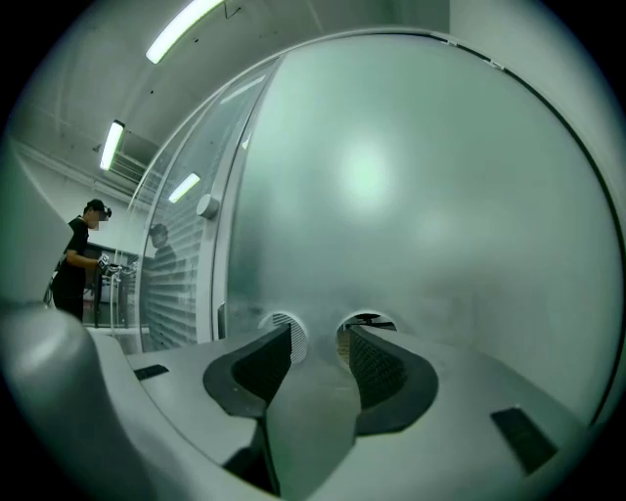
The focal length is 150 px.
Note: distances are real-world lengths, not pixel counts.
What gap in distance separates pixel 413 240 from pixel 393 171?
2.63 inches

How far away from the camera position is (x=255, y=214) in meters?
0.144

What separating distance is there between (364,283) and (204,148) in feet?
1.472

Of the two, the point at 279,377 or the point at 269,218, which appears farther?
the point at 269,218

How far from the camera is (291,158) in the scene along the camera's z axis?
143 millimetres

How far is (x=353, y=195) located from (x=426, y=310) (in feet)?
0.375

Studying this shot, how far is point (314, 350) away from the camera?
10.4cm

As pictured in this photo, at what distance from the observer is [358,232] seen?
11.7 centimetres

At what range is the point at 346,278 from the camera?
0.369ft

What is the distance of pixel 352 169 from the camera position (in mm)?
127

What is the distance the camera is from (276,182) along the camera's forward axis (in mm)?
142

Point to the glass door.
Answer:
(411, 196)

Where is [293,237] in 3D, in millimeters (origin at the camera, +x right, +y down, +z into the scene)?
(-18, -11, 128)

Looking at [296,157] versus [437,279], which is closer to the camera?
[437,279]

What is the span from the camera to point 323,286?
0.377ft

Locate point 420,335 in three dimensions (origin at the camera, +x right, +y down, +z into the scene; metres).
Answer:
(0.085, 0.068, 0.094)

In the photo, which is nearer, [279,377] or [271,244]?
[279,377]

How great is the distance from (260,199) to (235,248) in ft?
0.187
